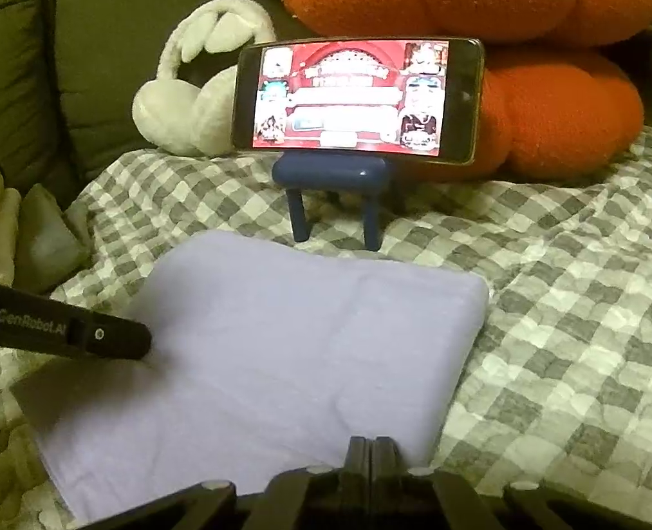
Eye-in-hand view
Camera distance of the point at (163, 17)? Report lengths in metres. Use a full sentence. The scene depth at the point at (163, 17) is 0.509 metres.
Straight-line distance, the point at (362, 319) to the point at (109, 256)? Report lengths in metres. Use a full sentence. The segment joining the point at (362, 319) and the point at (109, 256) has a length of 0.247 metres.
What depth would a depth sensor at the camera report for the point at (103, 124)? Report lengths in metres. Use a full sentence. The point at (103, 124) lies at roughly 0.523 metres from the camera.
